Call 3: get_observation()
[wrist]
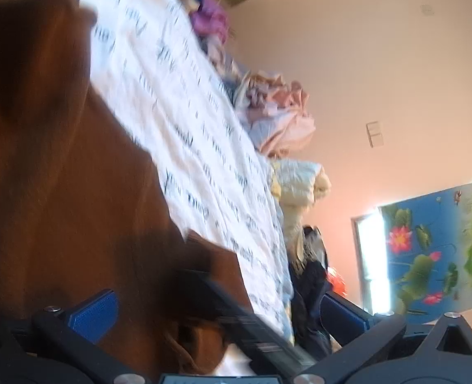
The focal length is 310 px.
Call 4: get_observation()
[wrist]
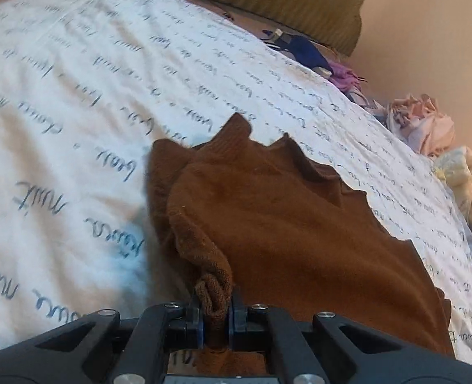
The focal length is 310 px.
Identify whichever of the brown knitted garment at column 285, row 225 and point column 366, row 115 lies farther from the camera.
The farther one is point column 366, row 115.

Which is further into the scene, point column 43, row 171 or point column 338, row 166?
It would be point column 338, row 166.

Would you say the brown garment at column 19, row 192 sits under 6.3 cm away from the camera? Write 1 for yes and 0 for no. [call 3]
0

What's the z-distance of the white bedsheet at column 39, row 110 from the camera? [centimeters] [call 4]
20.8 cm, roughly.

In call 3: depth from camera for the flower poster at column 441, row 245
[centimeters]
Around 199.6 cm.

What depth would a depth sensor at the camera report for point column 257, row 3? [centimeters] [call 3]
Roughly 185.4 cm.

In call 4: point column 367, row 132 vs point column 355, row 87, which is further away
That would be point column 355, row 87.

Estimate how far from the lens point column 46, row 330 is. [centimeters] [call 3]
7.0 cm from the camera.

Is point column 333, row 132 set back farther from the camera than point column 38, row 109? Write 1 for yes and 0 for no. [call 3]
1

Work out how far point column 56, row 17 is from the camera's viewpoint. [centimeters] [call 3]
11.2 cm or so.

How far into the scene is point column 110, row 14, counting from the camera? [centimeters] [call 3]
Roughly 22.7 cm.

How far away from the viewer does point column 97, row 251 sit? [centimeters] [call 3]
Depth: 17.0 cm.

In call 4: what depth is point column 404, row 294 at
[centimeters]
Looks like 29.6 cm.

